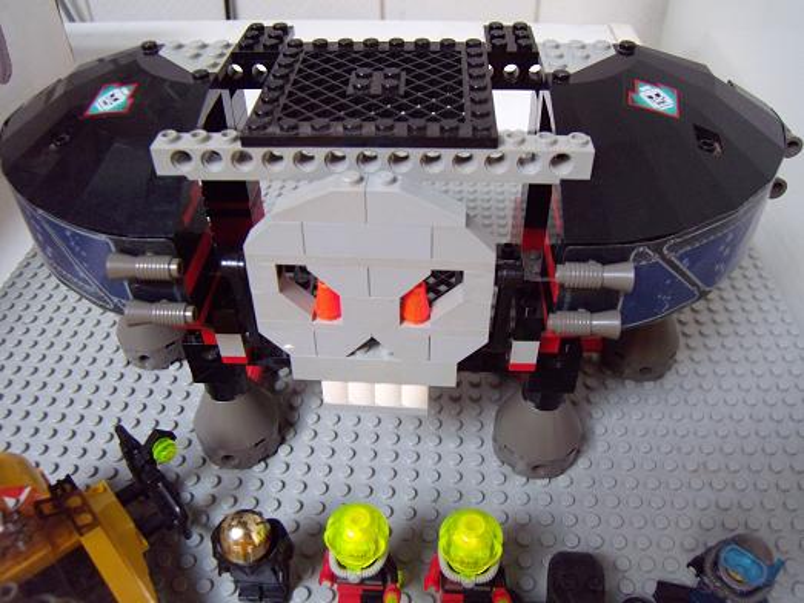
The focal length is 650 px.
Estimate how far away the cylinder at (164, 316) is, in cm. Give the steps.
Endpoints: (123, 310), (196, 316)
Actual size ≈ 2.0 cm
Size in the image = √((196 − 123)² + (316 − 310)²) = 73 px
Depth = focal length × actual size / size in the image = 650 × 2.0 / 73 = 17.8 cm
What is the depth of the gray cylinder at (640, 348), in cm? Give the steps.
Endpoints: (602, 348), (678, 348)
Actual size ≈ 3.2 cm
Size in the image = 678 − 602 = 76 px
Depth = focal length × actual size / size in the image = 650 × 3.2 / 76 = 27.4 cm
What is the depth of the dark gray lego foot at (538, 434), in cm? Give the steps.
Endpoints: (492, 434), (585, 434)
Actual size ≈ 3.4 cm
Size in the image = 585 − 492 = 93 px
Depth = focal length × actual size / size in the image = 650 × 3.4 / 93 = 23.8 cm
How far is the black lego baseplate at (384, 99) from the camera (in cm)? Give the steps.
Endpoints: (245, 121), (497, 123)
Actual size ≈ 7.1 cm
Size in the image = √((497 − 245)² + (123 − 121)²) = 252 px
Depth = focal length × actual size / size in the image = 650 × 7.1 / 252 = 18.3 cm
